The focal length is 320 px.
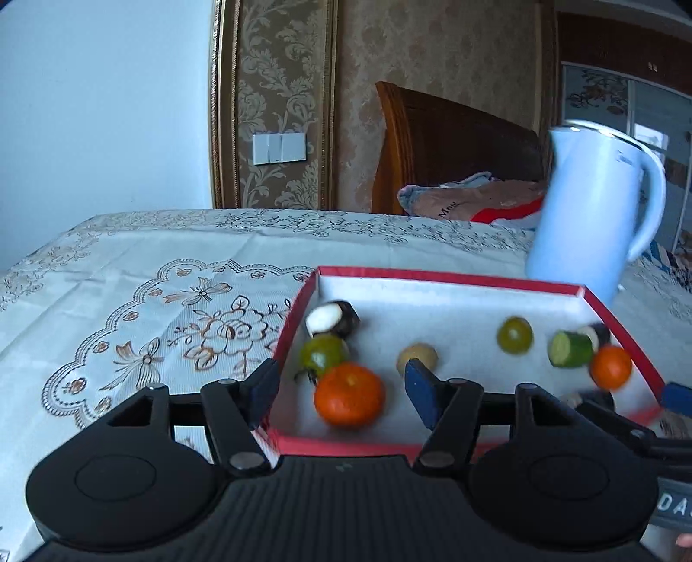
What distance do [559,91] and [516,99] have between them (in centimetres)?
127.8

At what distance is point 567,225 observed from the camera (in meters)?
0.322

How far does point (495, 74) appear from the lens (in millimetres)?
1492

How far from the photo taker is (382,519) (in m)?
0.044

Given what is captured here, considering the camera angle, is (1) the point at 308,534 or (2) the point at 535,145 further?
(2) the point at 535,145

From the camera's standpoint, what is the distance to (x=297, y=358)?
0.236 m

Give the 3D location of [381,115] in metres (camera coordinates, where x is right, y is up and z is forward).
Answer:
(0.151, 0.669, 1.124)

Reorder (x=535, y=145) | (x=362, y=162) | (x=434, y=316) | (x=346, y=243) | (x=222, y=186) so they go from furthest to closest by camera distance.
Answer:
(x=535, y=145) → (x=362, y=162) → (x=222, y=186) → (x=346, y=243) → (x=434, y=316)

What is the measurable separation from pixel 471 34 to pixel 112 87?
1.698 meters

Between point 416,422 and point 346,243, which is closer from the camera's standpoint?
point 416,422

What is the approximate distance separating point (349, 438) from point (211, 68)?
88.4cm

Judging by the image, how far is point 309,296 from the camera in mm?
293

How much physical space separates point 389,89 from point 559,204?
37.71 inches

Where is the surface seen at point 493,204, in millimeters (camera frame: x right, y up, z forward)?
(569, 313, 1101)

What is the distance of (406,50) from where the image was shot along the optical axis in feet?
3.482

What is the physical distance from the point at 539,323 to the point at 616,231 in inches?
6.72

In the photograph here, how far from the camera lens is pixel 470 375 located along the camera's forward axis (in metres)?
0.233

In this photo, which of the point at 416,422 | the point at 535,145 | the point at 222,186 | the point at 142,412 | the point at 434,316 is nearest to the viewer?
the point at 142,412

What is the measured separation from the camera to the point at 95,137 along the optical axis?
62.6 cm

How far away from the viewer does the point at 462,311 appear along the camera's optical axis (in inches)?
12.11

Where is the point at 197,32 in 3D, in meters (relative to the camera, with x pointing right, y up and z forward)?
(-0.385, 0.680, 0.594)

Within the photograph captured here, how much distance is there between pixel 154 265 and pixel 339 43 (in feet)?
3.193

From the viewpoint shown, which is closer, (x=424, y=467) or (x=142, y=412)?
(x=424, y=467)
